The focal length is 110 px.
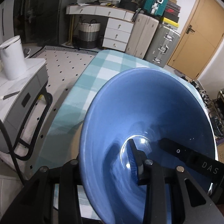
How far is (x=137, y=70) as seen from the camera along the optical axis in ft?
0.325

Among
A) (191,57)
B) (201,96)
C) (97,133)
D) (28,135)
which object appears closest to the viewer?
(97,133)

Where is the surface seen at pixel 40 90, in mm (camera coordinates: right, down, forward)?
(-439, -138, 538)

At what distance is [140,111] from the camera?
13.9 cm

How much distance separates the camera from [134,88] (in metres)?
0.113

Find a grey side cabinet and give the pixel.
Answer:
(20, 96)

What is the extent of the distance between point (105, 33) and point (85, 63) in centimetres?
55.5

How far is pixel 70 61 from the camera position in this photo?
1.120m

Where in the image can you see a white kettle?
(13, 56)

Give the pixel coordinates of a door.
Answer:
(199,34)

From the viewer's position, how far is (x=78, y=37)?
1293mm

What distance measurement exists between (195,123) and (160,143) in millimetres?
62

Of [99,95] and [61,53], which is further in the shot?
[61,53]

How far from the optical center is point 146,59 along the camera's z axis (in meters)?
1.382

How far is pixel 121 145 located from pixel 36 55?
67.97 inches

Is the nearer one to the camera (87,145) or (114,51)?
(87,145)

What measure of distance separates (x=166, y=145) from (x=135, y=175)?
0.091m

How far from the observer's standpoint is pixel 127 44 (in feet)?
4.153

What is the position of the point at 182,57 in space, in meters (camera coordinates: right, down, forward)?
(1.395, -1.101, 1.557)

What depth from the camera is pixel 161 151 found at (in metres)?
0.145
